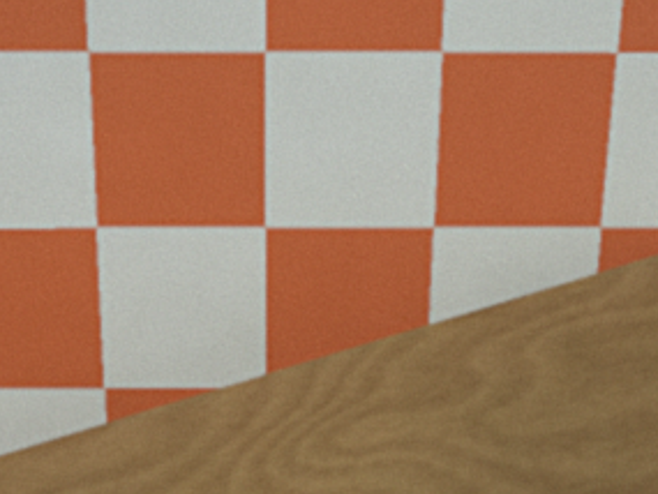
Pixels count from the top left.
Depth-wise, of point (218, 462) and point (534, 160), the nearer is point (218, 462).
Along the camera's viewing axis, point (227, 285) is 11.2 cm out.
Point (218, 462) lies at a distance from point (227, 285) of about 2.6 cm.
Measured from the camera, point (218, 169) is 10.9 cm away.
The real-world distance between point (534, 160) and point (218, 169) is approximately 3.4 cm.
